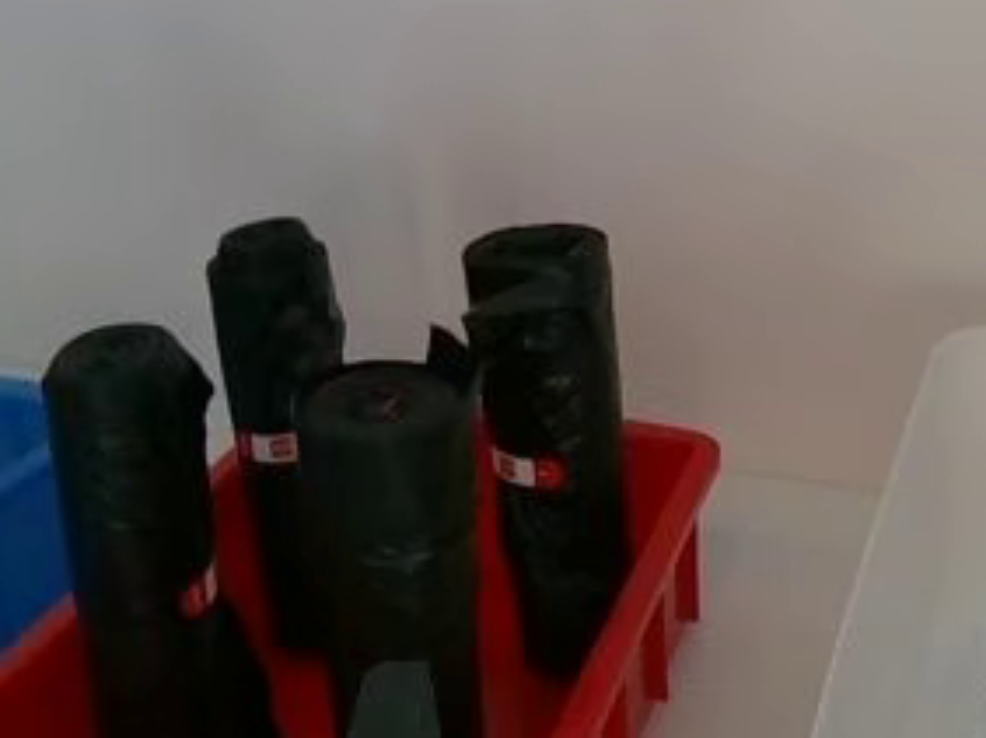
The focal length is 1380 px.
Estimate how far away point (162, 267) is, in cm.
68.1
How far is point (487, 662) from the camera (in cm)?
49.7
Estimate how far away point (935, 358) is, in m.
0.474
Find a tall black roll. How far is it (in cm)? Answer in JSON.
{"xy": [540, 281], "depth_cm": 42.9}
